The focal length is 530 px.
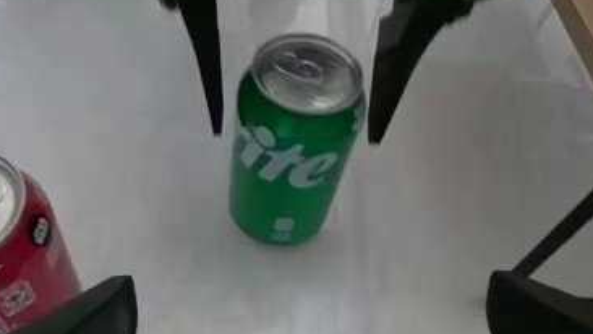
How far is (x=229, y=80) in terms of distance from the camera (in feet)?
1.430

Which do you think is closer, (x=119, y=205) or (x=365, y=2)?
(x=119, y=205)

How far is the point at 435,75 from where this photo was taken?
18.93 inches

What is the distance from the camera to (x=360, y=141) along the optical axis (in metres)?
0.415

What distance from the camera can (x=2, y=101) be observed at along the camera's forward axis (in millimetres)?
384

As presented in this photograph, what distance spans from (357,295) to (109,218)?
16.8cm

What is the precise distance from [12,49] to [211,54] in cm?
24.6

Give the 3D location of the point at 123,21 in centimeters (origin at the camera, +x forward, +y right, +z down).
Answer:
(46.1, -15.0, -12.5)

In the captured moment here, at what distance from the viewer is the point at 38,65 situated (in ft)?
1.355

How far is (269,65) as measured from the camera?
0.262 metres

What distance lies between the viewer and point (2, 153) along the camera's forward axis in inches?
13.97

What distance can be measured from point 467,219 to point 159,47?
11.11 inches

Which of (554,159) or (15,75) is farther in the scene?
(554,159)

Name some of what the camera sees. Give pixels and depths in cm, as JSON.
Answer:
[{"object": "green can", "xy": [298, 137], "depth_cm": 25.6}]

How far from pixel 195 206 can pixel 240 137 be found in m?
0.093

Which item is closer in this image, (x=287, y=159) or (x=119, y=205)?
(x=287, y=159)

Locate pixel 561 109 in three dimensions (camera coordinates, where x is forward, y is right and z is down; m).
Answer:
(0.477, 0.229, -0.049)

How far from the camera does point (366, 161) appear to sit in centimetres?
40.4
